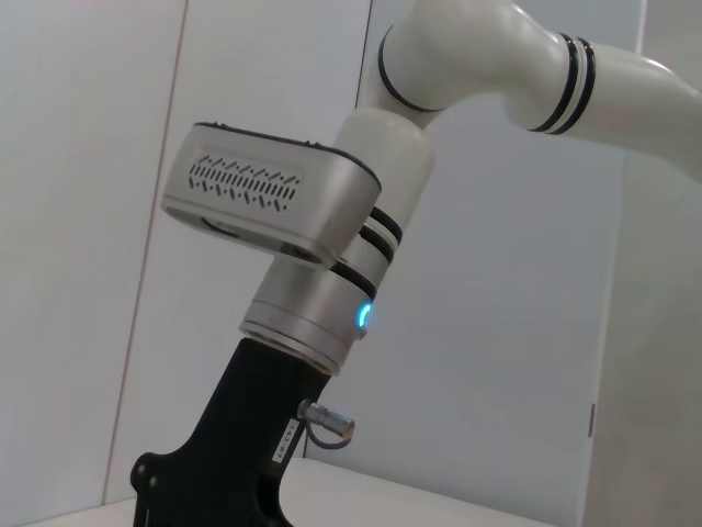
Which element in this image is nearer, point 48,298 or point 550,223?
point 48,298

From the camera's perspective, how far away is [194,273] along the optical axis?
0.706 meters

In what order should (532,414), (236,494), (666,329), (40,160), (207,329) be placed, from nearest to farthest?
(236,494) → (40,160) → (207,329) → (532,414) → (666,329)

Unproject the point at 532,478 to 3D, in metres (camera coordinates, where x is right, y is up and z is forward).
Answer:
(0.242, -0.271, 0.863)

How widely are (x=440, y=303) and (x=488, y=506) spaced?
0.884 ft

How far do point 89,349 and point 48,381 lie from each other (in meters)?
0.045

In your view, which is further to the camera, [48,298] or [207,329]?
[207,329]

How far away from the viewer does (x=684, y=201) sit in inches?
66.13

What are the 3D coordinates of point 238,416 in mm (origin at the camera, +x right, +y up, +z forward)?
(-50, -72, 321)

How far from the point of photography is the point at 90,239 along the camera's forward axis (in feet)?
1.915

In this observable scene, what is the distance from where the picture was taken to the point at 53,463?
568 mm

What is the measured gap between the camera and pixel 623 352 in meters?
1.663

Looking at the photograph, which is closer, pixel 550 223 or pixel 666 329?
pixel 550 223

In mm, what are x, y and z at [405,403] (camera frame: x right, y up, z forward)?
(84, -187, 914)

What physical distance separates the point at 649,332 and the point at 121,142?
1.445 metres

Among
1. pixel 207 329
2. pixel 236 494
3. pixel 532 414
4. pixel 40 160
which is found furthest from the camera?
pixel 532 414

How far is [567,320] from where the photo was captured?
2.859 ft

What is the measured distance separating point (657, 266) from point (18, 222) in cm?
154.4

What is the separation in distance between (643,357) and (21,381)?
149.9 cm

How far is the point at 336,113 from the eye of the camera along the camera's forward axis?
0.936 meters

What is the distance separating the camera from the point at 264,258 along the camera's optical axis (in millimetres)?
813

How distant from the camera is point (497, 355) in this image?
88.9cm

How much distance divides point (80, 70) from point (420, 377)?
571mm
